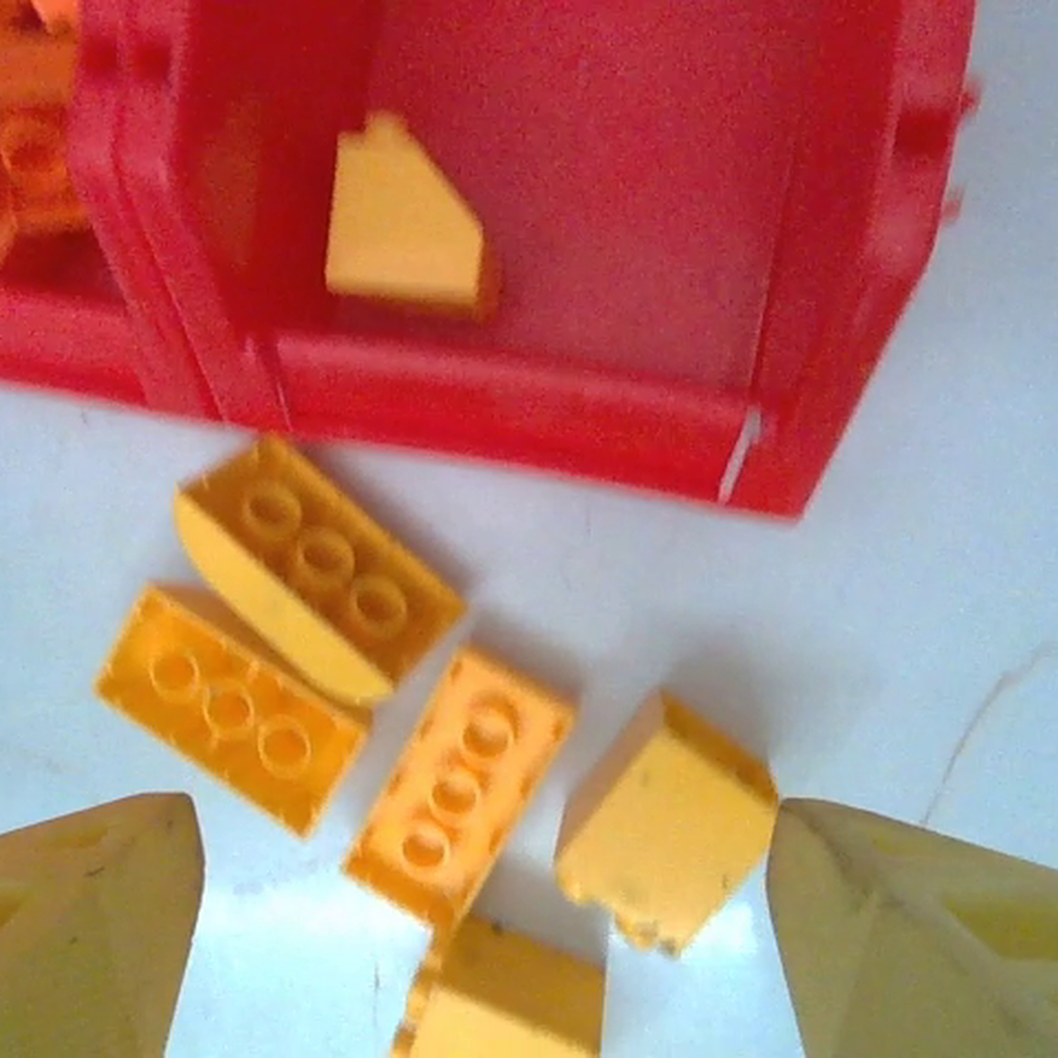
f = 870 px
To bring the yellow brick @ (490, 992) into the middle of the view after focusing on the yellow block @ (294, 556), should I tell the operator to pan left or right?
right
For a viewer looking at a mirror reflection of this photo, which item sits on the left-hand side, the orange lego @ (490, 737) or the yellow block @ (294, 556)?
the orange lego
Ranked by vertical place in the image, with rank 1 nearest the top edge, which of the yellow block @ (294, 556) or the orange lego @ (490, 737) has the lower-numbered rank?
the yellow block
